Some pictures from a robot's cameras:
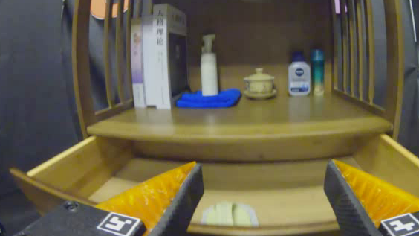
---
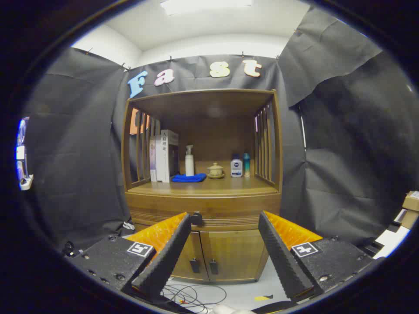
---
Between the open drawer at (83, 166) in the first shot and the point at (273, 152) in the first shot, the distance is thirty-seven centimetres.
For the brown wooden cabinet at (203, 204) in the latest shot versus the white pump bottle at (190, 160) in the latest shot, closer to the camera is the brown wooden cabinet.
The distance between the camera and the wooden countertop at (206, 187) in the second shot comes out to fifty-two centimetres.
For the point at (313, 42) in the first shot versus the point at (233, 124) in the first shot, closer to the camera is the point at (233, 124) in the first shot.
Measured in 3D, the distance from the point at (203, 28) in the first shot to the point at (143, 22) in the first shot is twenty centimetres.
